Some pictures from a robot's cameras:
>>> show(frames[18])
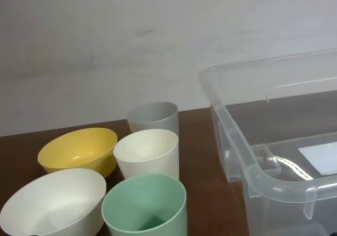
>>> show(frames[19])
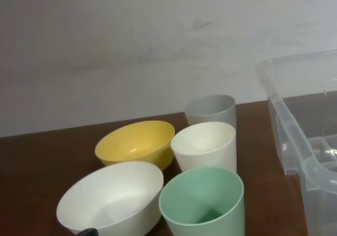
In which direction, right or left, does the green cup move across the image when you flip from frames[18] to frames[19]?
right

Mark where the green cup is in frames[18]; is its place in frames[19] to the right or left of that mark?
right

